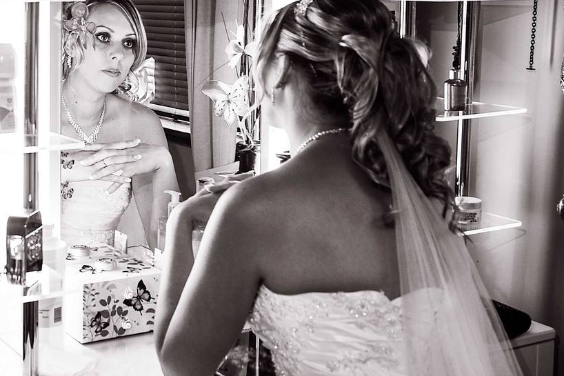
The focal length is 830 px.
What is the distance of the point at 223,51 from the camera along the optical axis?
2098 mm

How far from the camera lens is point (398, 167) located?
1.37 meters

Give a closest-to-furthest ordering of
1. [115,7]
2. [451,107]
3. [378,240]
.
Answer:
[378,240] → [115,7] → [451,107]

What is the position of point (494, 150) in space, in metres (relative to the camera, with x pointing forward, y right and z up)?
(2.55, 0.65, 0.11)

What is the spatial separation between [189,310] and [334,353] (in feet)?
0.82

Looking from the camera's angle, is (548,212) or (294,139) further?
(548,212)

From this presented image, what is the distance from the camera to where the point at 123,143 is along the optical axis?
1990 millimetres

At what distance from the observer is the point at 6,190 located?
6.18 ft

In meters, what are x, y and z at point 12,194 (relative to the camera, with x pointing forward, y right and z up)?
(1.89, -0.62, -0.02)

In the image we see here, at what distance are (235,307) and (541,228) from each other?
1.39m

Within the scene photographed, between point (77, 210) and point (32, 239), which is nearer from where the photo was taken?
point (32, 239)

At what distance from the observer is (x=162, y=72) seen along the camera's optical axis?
6.56 feet

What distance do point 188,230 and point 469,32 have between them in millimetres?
1289

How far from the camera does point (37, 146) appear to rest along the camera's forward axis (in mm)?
1577

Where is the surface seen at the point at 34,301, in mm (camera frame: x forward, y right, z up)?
(1633, -492, -224)

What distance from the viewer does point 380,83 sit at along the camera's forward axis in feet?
4.34

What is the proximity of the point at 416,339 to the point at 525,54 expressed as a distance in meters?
1.32

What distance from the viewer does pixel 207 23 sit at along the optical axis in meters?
2.05

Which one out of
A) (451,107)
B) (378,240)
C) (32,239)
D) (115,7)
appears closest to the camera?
(378,240)

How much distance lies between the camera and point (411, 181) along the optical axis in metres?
1.40

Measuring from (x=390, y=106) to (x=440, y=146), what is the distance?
16 cm

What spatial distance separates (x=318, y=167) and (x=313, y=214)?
83 millimetres

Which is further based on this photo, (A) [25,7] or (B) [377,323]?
(A) [25,7]
